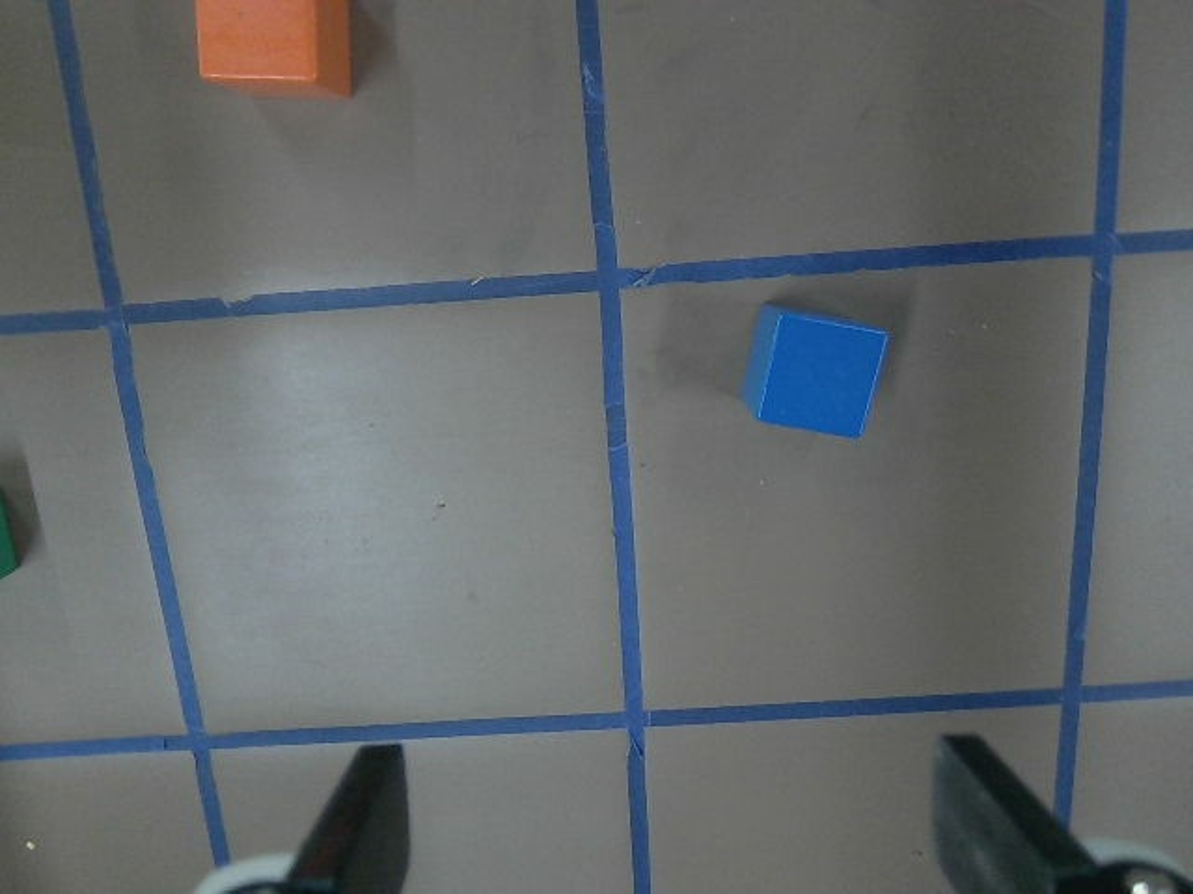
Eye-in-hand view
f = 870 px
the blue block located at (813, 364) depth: 38 cm
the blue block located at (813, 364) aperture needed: 6 cm
